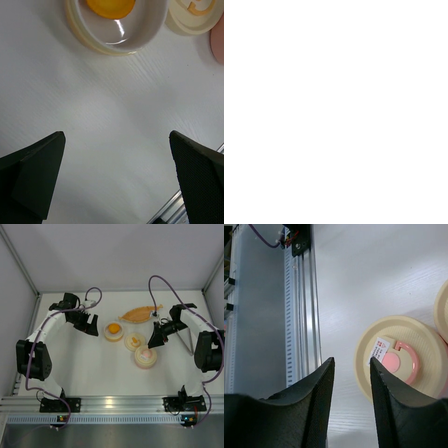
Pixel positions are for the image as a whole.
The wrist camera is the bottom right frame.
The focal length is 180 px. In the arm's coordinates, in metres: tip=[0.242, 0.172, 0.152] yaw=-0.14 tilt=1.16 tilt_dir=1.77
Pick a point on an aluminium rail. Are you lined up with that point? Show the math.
Aluminium rail: at (302, 308)
Going straight down, the gripper lands at: (393, 364)
Gap right in the image ≈ -0.272 m
Gap up in the image ≈ 0.141 m
Image right, in the arm's axes = (cos(yaw), sin(yaw)) = (cos(-0.14), sin(-0.14)) = (0.990, -0.140)
Image up, in the arm's axes = (-sin(yaw), cos(yaw)) = (0.140, 0.990)
Move = gap right × image right + gap up × image up = -0.272 × (0.990, -0.140) + 0.141 × (0.140, 0.990) = (-0.250, 0.178) m
Target = tip + move = (0.242, 0.172) + (-0.250, 0.178) = (-0.008, 0.350) m
Distance to move = √((-0.250)² + 0.178²) = 0.307 m
Lined up (within 0.02 m)? 0.307 ≥ 0.02, so no
